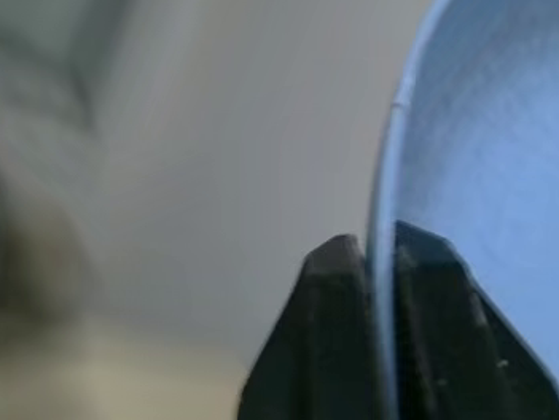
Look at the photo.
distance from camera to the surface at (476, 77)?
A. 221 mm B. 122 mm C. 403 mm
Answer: B
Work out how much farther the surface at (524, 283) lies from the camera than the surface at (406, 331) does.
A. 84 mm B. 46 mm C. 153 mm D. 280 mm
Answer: B
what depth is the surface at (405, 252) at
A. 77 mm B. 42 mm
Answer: A
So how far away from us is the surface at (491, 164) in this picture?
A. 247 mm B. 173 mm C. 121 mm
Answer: C
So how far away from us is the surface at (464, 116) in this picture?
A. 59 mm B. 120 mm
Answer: B
